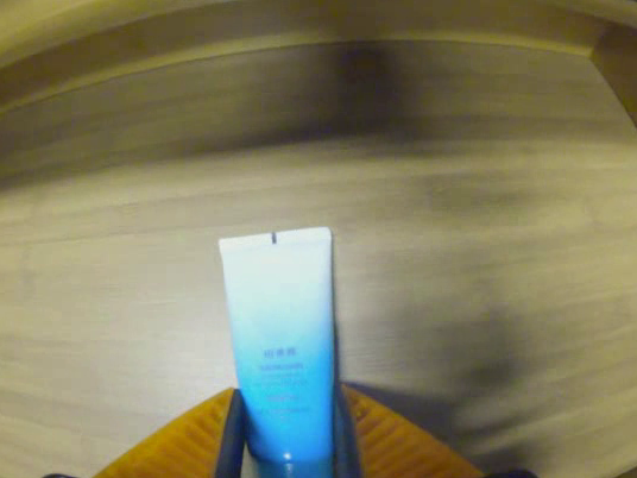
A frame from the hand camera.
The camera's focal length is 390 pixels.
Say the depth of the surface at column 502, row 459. 5.5 in
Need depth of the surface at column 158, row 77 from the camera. 9.4 in
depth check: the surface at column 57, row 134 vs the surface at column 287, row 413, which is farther the surface at column 57, row 134
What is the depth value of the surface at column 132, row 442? 5.7 in
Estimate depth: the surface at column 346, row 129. 8.5 in
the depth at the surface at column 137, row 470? 3.2 in
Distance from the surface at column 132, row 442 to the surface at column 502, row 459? 6.9 in
